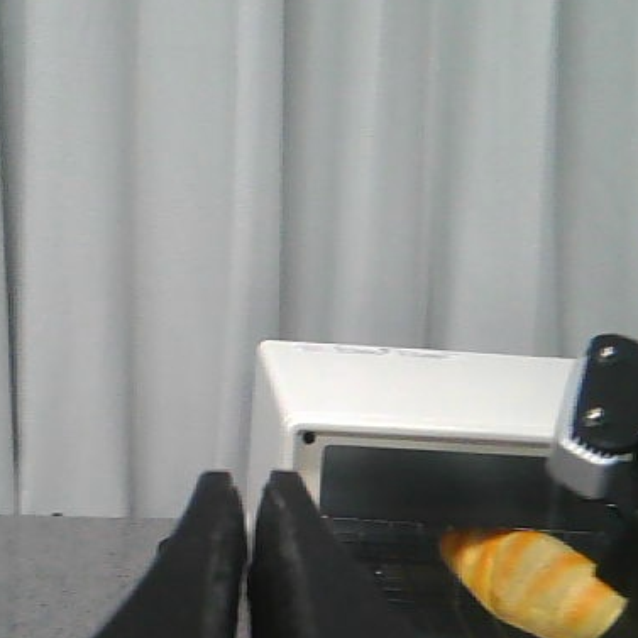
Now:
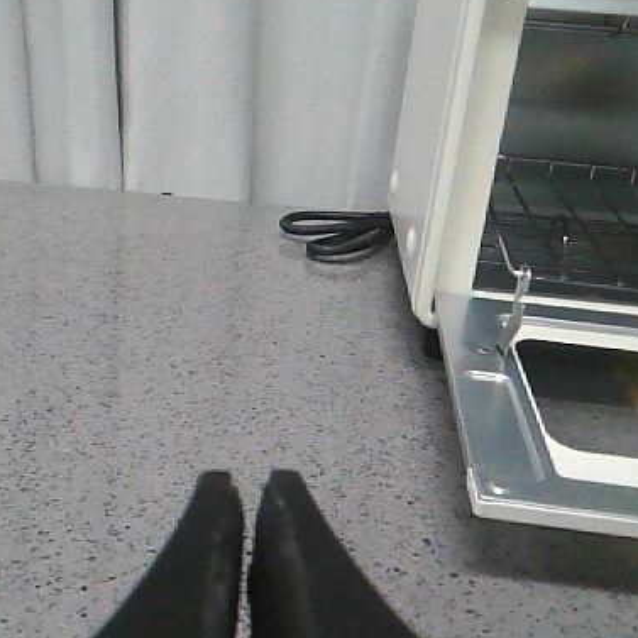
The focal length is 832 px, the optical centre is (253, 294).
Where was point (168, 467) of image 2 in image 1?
out of view
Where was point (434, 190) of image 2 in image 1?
hidden
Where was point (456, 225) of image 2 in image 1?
hidden
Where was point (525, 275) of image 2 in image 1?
out of view
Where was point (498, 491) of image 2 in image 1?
out of view
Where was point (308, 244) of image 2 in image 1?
hidden
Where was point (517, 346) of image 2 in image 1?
out of view
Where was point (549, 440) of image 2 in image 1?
out of view
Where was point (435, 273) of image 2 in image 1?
out of view
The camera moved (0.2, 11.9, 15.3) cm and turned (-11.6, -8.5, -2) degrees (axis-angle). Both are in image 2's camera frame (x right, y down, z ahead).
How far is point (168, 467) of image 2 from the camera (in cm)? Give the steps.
In image 1: out of view, so can't triangulate
Depth by eye ≈ 33.4 cm
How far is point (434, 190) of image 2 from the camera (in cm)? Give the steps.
In image 1: hidden, so can't triangulate
Depth by eye ≈ 39.3 cm
